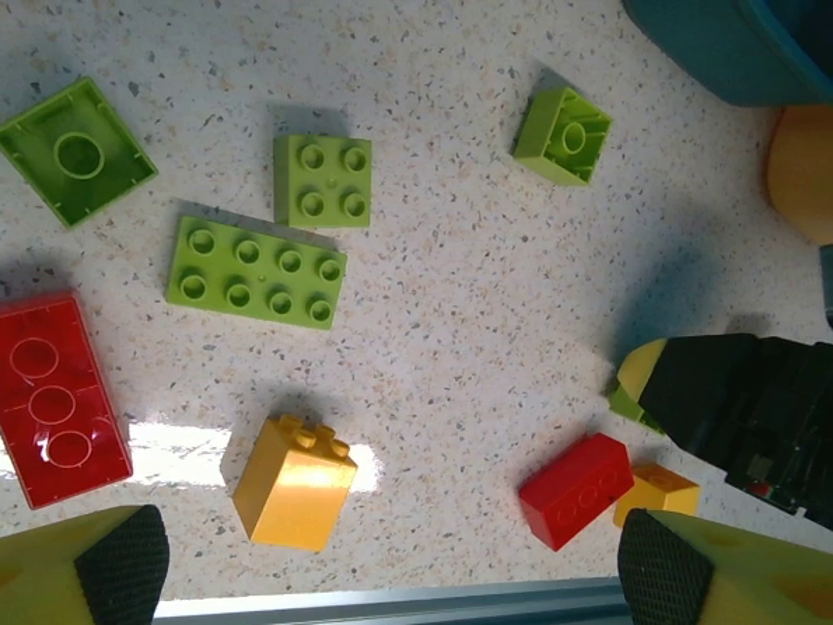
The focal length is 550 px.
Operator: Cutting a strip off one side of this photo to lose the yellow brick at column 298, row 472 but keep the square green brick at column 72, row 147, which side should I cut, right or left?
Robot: Right.
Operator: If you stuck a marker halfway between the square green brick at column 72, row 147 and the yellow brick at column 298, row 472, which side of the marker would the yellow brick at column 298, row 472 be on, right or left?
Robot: Right.
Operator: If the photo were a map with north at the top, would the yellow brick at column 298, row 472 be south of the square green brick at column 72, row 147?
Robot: Yes.
